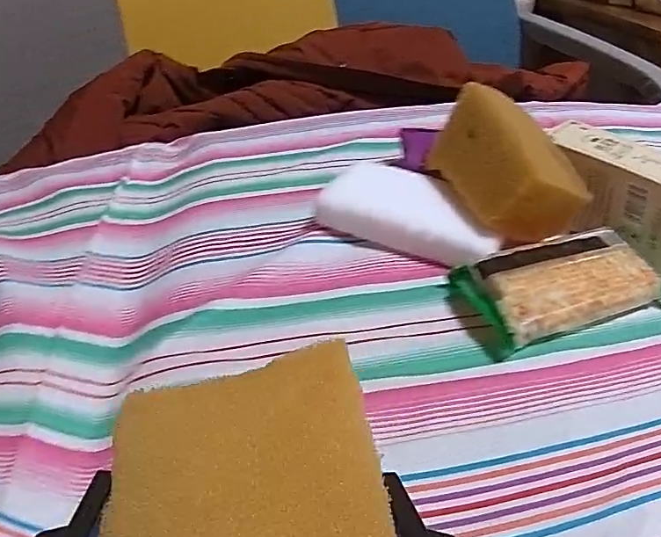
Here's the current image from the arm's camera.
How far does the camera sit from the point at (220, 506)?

8.7 centimetres

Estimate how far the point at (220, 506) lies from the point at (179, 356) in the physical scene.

13.8 centimetres

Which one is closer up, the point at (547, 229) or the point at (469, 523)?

the point at (469, 523)

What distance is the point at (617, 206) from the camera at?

26.4 centimetres

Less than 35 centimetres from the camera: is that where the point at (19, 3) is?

no

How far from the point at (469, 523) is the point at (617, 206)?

19.7 centimetres

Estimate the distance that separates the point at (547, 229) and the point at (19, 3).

101.1 centimetres

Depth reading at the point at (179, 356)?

21.8 centimetres

